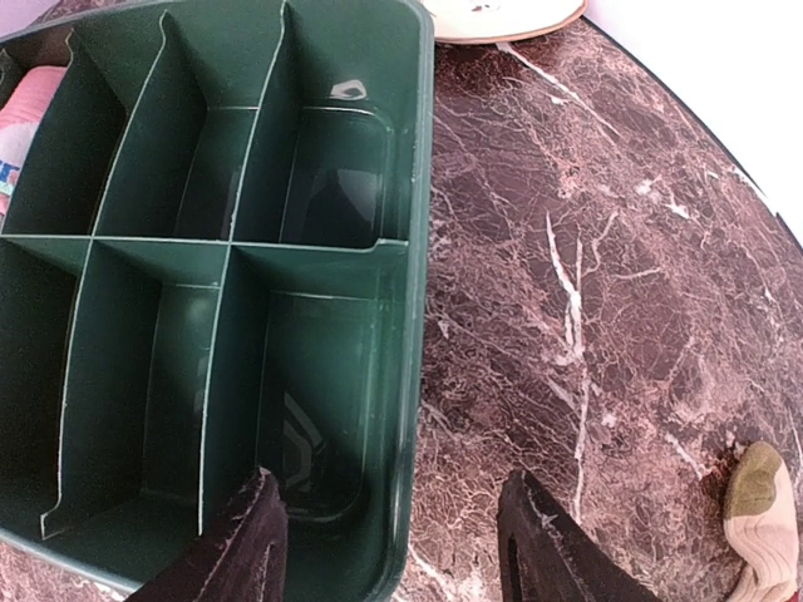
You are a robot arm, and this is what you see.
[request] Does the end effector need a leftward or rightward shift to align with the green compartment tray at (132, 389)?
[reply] Left
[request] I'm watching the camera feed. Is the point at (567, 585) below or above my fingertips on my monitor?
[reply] Below
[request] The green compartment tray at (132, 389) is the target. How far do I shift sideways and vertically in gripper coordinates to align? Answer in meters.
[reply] 0.119 meters to the left, 0.023 meters down
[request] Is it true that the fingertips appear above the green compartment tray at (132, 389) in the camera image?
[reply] No
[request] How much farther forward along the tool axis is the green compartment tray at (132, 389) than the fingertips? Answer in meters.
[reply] 0.074 meters
